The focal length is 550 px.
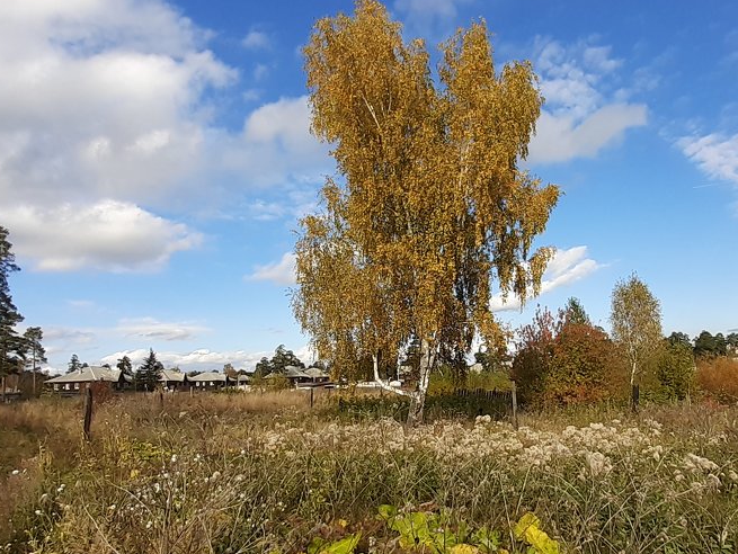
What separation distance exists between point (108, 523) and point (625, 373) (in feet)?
52.0

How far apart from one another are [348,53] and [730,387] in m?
15.9

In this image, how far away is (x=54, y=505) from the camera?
5847 mm

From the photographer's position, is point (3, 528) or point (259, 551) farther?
point (3, 528)

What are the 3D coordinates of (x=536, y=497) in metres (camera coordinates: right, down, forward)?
(1.19, 1.55, 3.64)

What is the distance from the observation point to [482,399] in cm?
1908

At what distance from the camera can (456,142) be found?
551 inches

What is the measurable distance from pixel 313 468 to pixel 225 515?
1175 mm

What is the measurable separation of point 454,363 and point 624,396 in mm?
5233

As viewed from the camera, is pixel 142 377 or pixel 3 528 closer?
pixel 3 528

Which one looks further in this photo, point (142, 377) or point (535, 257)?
point (142, 377)

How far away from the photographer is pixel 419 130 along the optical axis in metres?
14.2

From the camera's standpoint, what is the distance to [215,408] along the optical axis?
14962 mm

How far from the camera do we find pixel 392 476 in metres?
4.47

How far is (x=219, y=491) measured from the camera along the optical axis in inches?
157

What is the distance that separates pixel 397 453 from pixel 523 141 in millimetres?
11485

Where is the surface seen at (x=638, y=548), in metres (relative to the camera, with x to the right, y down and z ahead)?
(1.32, 1.33, 2.46)

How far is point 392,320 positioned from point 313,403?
987cm

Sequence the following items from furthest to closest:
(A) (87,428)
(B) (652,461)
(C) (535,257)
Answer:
1. (C) (535,257)
2. (A) (87,428)
3. (B) (652,461)

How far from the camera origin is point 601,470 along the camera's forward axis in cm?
382

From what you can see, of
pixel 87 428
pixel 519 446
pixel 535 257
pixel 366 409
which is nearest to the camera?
pixel 519 446

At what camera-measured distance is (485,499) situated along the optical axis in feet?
12.2

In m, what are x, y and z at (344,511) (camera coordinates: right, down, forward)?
(-0.17, 1.71, 3.89)
